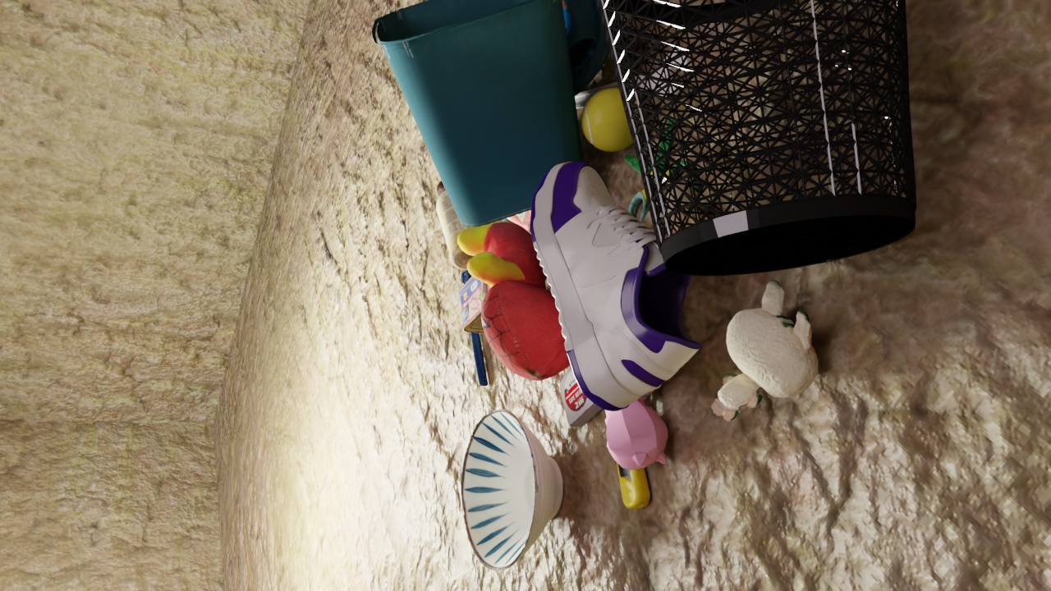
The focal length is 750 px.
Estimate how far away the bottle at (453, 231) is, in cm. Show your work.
Edges: (439, 182), (465, 269)
Physical size parallel to the image plane ≈ 13.6 cm
Size in the image = √((465 − 439)² + (269 − 182)²) = 91 px
Depth = focal length × physical size ÷ size in the image = 750 × 13.6 ÷ 91 = 112.1 cm
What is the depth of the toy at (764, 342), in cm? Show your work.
Edges: (775, 281), (724, 419)
Physical size parallel to the image plane ≈ 11.5 cm
Size in the image = √((775 − 724)² + (419 − 281)²) = 147 px
Depth = focal length × physical size ÷ size in the image = 750 × 11.5 ÷ 147 = 58.7 cm
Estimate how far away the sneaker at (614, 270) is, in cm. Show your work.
Edges: (565, 162), (638, 399)
Physical size parallel to the image plane ≈ 21.4 cm
Size in the image = √((638 − 565)² + (399 − 162)²) = 248 px
Depth = focal length × physical size ÷ size in the image = 750 × 21.4 ÷ 248 = 64.7 cm
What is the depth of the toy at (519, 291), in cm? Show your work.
Edges: (491, 222), (540, 380)
Physical size parallel to the image plane ≈ 19.1 cm
Size in the image = √((540 − 491)² + (380 − 222)²) = 165 px
Depth = focal length × physical size ÷ size in the image = 750 × 19.1 ÷ 165 = 86.8 cm
